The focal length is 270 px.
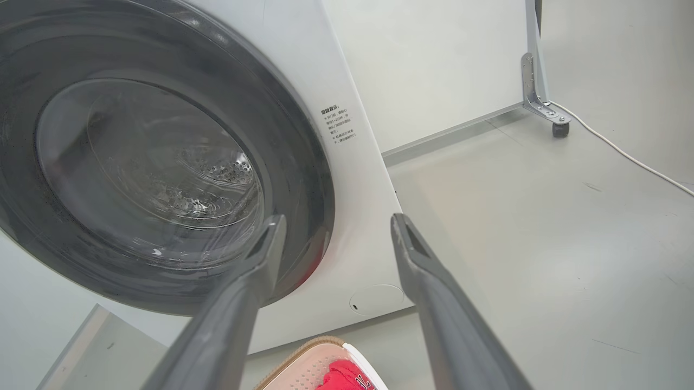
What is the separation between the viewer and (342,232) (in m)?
0.407

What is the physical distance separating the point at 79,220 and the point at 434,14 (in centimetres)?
92.5

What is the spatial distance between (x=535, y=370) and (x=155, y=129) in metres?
0.650

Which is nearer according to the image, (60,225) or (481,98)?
(60,225)

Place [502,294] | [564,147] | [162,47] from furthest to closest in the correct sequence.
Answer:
1. [564,147]
2. [502,294]
3. [162,47]

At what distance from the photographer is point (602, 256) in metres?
0.471

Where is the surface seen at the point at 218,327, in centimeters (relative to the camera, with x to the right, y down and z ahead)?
(-3.0, 3.2, 6.2)

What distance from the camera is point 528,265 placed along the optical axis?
518 mm

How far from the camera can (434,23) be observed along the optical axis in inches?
30.18

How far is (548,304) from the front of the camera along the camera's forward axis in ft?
1.478

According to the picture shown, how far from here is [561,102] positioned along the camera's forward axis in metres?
0.885

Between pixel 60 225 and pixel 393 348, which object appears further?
pixel 393 348

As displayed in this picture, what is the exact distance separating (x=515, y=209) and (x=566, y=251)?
0.478ft

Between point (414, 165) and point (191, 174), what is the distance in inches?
28.83

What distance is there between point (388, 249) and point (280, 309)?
0.240m

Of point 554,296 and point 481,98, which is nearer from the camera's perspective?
point 554,296

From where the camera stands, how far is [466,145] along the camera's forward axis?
3.015 feet

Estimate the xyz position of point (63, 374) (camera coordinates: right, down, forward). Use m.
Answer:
(-0.941, 0.607, 0.818)

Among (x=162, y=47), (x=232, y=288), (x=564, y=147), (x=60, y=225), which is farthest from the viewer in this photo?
(x=564, y=147)

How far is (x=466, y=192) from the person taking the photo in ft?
2.436

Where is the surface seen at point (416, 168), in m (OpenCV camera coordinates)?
(0.244, -0.085, 0.930)

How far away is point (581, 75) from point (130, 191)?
1394 millimetres

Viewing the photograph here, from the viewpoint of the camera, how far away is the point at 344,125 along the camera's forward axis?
0.321 metres
